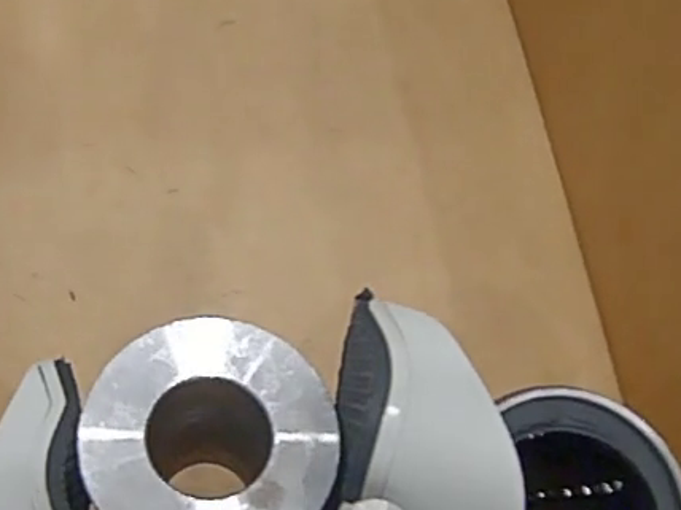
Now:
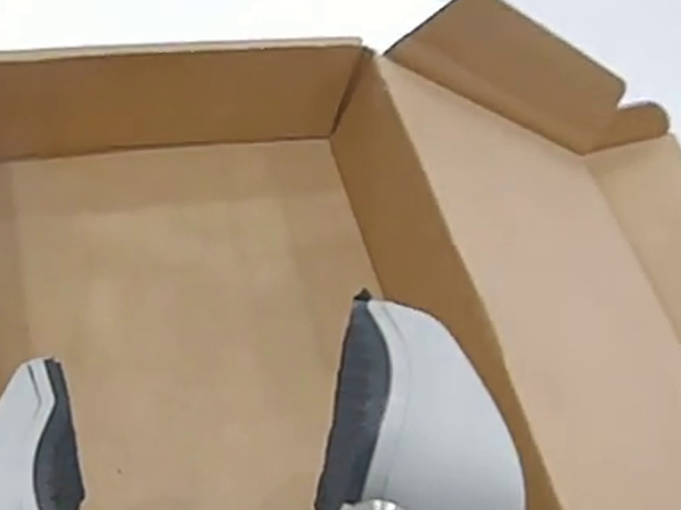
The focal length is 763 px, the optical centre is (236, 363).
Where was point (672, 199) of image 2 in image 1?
out of view
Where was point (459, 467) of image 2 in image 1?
moved
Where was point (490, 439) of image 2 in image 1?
moved
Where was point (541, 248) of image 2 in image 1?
out of view
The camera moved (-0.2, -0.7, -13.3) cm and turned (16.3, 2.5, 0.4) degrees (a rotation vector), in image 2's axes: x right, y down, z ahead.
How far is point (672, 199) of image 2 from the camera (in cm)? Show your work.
In image 1: out of view, so can't triangulate
Depth ≈ 47.8 cm
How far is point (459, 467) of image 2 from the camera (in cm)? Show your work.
In image 1: it moved, so can't triangulate
Depth ≈ 9.9 cm
